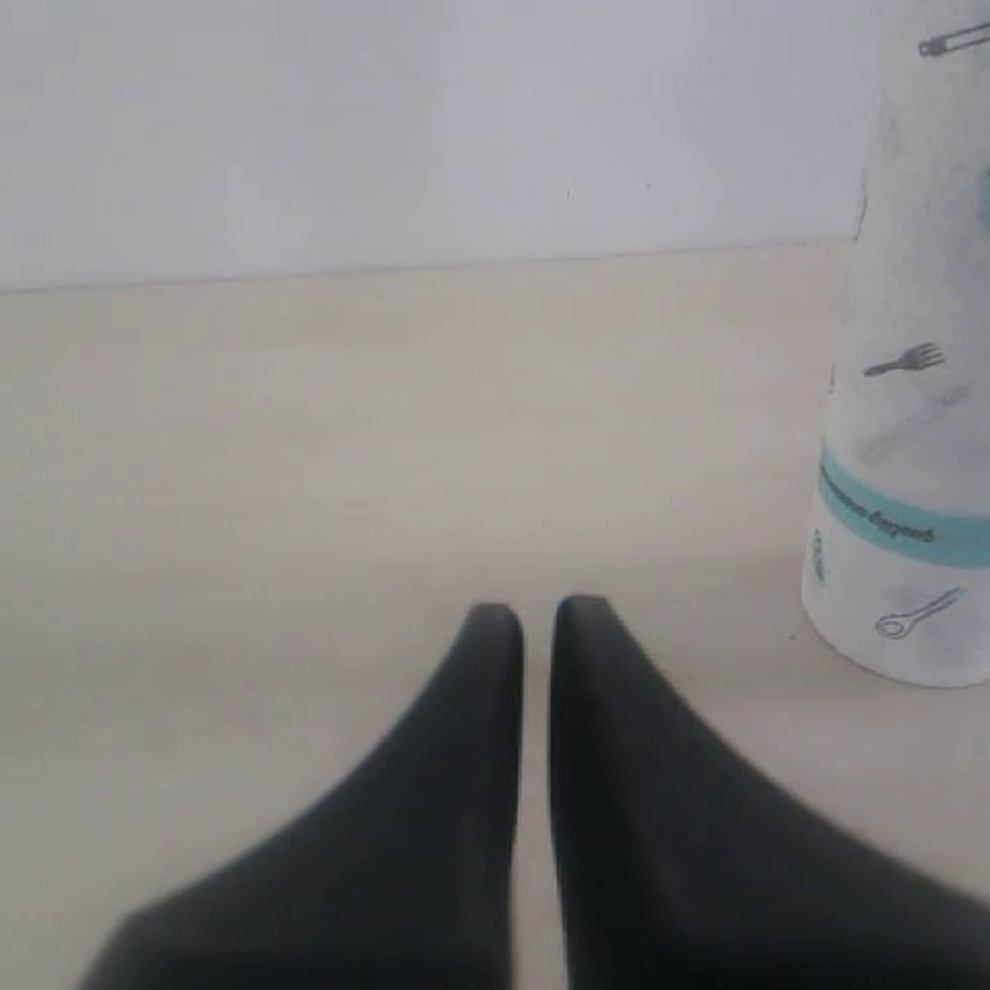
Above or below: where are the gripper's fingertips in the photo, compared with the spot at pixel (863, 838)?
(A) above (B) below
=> A
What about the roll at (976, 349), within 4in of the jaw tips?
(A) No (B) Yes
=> A
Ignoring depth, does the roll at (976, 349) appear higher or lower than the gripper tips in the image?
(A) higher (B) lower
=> A
